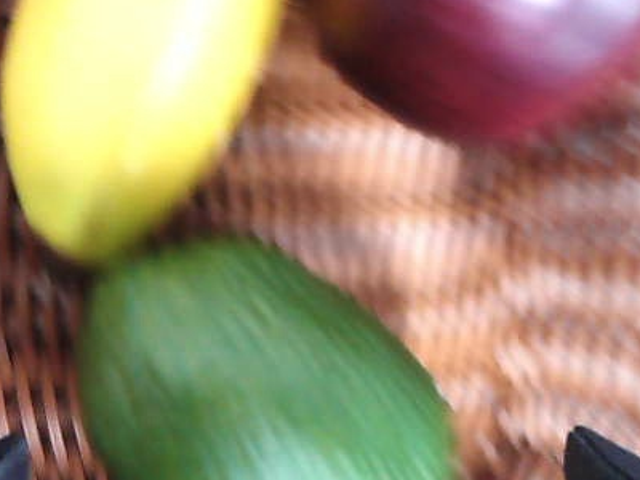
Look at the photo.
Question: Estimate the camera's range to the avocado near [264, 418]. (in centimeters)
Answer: 11.6

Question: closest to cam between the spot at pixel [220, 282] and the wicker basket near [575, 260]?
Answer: spot at pixel [220, 282]

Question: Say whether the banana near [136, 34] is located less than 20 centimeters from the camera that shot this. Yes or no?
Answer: yes

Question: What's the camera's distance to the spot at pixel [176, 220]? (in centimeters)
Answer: 16.2

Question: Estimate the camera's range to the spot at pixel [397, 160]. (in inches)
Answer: 6.7

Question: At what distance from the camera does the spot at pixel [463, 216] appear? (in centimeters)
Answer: 17.7

